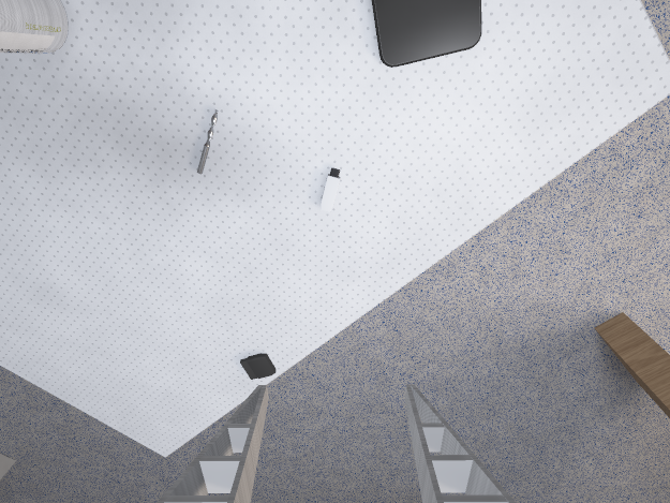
The surface at <598, 464> lies at roughly 1.527 m from the camera.
The plug at <330, 190> lies at roughly 0.329 m from the camera.
The surface at <248, 136> lies at roughly 0.316 m from the camera.
